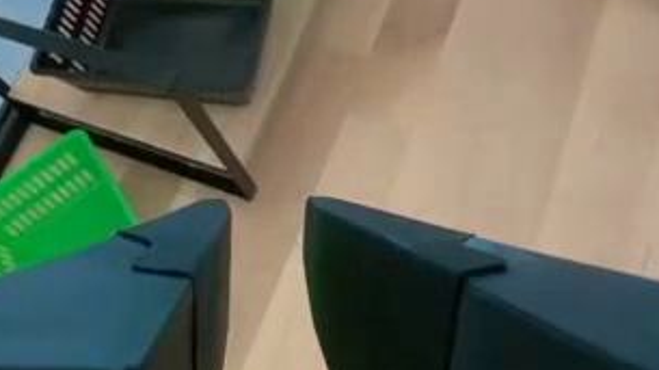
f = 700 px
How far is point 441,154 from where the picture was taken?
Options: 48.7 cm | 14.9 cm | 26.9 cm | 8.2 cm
48.7 cm

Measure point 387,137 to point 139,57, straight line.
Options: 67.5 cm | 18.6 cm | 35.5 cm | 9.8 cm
18.6 cm

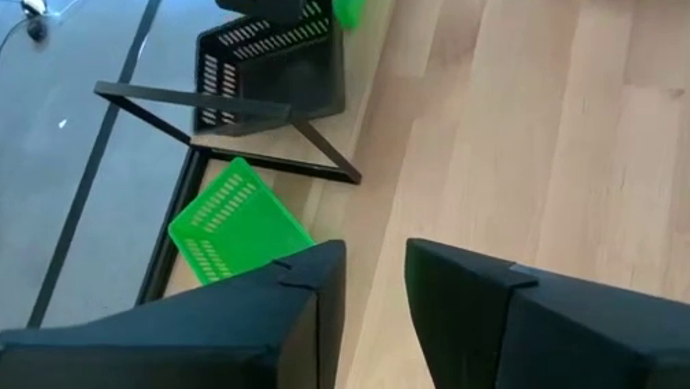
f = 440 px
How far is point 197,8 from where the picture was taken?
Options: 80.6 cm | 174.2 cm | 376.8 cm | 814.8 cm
174.2 cm

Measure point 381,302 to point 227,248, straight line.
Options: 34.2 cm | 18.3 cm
18.3 cm

